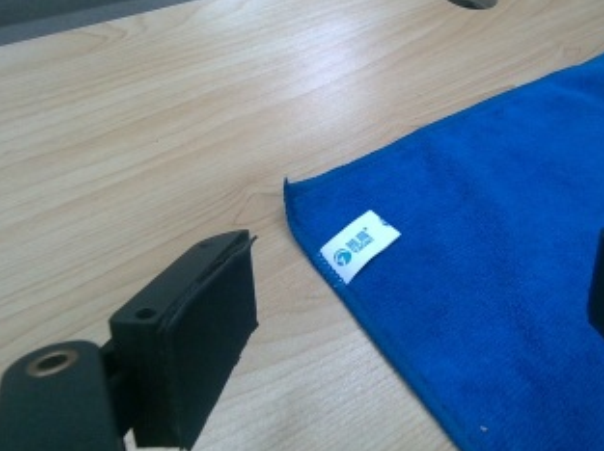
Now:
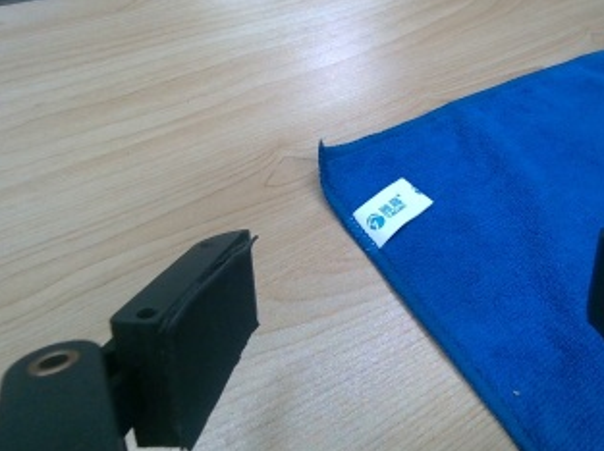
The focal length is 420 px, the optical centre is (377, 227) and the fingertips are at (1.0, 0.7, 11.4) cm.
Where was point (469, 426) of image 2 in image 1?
out of view
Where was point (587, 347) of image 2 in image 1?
[555, 378]
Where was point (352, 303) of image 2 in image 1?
[319, 342]
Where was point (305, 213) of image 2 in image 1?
[273, 251]
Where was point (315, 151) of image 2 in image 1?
[281, 188]
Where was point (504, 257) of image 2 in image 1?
[473, 287]
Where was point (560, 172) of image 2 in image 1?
[530, 195]
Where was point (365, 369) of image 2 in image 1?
[332, 410]
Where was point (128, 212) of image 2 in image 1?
[95, 259]
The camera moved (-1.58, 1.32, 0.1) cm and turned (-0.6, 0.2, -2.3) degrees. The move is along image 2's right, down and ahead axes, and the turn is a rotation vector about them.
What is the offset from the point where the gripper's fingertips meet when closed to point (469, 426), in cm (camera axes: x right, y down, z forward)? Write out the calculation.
Match in image 1: out of view, so can't triangulate
Depth ≈ 14.9 cm
Right of the camera = (x − centre x) × depth / focal length = (469 − 377) × 14.9 / 420 = 3.3 cm
Down from the camera = (y − centre y) × depth / focal length = (426 − 227) × 14.9 / 420 = 7.1 cm
From the fingertips = (right, down, depth) − fingertips = (3.3, 7.1, 14.9) − (1.0, 0.7, 11.4) = (2.3, 6.4, 3.5) cm
Would closing now pinch that exact spot? no
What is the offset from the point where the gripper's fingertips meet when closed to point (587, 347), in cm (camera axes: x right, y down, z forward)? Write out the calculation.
Match in image 1: (555, 378)
Lens distortion: small
With the camera's turn undone = (555, 378) rotated by (0.6, -0.2, 2.3) degrees = (547, 380)
Parallax in x = 547 − 587 = -40 px
Pixels from centre = 547 − 377 = 170 px
Depth = (focal length × move right − pixels from centre × move ahead) / parallax = (420 × (-1.58) − 170 × 0.1) / (-40) = (-663.6 − 17) / (-40) = -680.6 / (-40) = 17.0 cm
Right of the camera = (x − centre x) × depth / focal length = (587 − 377) × 17.0 / 420 = 8.5 cm
Down from the camera = (y − centre y) × depth / focal length = (347 − 227) × 17.0 / 420 = 4.9 cm
From the fingertips = (right, down, depth) − fingertips = (8.5, 4.9, 17.0) − (1.0, 0.7, 11.4) = (7.5, 4.2, 5.6) cm
Would closing now pinch that exact spot? no
